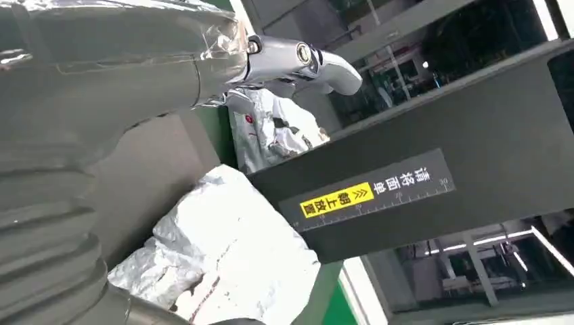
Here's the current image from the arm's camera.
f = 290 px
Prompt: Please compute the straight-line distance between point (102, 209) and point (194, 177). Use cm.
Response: 13.9

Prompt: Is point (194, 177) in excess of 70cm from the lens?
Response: Nope.

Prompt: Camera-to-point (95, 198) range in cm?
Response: 26.3

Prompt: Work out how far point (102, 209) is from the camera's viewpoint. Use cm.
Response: 26.6

